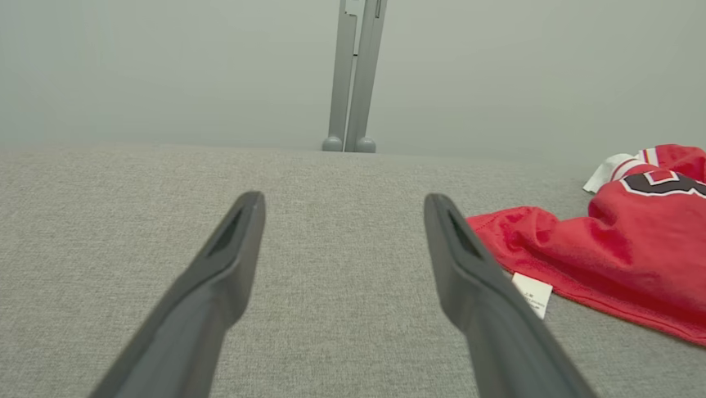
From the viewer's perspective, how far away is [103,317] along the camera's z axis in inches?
9.01

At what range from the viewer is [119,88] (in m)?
0.670

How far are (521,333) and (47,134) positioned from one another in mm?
867

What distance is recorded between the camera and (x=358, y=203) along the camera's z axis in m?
0.359

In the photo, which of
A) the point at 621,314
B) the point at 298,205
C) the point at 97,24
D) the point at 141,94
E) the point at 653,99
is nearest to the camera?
the point at 621,314

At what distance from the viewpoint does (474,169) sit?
18.06 inches

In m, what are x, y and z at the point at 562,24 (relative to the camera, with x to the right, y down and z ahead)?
(0.389, -0.325, 0.740)

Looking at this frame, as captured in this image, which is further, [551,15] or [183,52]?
[551,15]

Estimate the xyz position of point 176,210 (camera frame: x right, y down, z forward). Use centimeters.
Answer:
(-14.4, 0.9, 31.7)

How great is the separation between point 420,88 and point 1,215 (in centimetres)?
66.3

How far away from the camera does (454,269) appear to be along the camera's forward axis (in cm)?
8.2

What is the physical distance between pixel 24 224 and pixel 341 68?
557mm

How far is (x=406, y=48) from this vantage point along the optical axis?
719 mm

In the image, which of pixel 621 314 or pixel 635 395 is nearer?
pixel 635 395

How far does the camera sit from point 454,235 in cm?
9.1

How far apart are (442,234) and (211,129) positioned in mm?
726

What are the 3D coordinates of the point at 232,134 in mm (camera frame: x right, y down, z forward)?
(-232, -125, 756)

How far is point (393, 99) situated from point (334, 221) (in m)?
0.497

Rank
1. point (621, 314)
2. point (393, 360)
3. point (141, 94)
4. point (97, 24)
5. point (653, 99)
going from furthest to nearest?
point (653, 99)
point (141, 94)
point (97, 24)
point (621, 314)
point (393, 360)

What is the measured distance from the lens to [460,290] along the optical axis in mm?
81

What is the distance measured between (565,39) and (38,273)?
87.0cm

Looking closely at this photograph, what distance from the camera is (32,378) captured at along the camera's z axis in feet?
0.640

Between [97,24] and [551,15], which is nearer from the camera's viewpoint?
[97,24]
